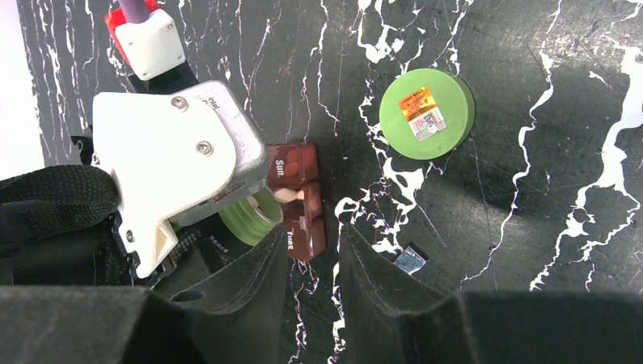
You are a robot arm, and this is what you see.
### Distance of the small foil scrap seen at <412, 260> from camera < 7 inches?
No

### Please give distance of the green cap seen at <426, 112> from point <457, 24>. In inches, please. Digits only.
1.9

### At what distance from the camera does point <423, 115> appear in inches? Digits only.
7.5

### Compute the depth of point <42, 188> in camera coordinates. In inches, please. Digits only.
4.8

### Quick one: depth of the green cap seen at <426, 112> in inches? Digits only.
7.5

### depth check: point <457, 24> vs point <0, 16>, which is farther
point <0, 16>

